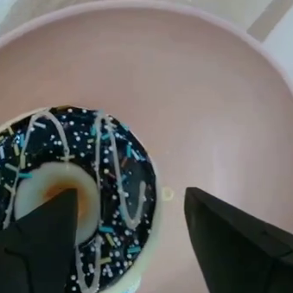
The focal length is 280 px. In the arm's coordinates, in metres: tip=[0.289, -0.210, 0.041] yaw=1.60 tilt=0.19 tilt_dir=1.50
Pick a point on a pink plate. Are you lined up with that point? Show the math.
Pink plate: pixel (245, 108)
Going straight down, the gripper lands at: (134, 201)
Offset right in the picture ≈ 0.067 m
Offset up in the picture ≈ 0.027 m
Picture right, in the arm's axes = (cos(yaw), sin(yaw)) = (cos(1.60), sin(1.60)) = (-0.029, 1.000)
Picture up, in the arm's axes = (-sin(yaw), cos(yaw)) = (-1.000, -0.029)
Move = offset right × picture right + offset up × picture up = 0.067 × (-0.029, 1.000) + 0.027 × (-1.000, -0.029) = (-0.029, 0.066) m
Goal = tip + move = (0.289, -0.210) + (-0.029, 0.066) = (0.260, -0.144) m
Length of the move = √((-0.029)² + 0.066²) = 0.072 m
Lined up (within 0.02 m)? 0.072 ≥ 0.02, so no
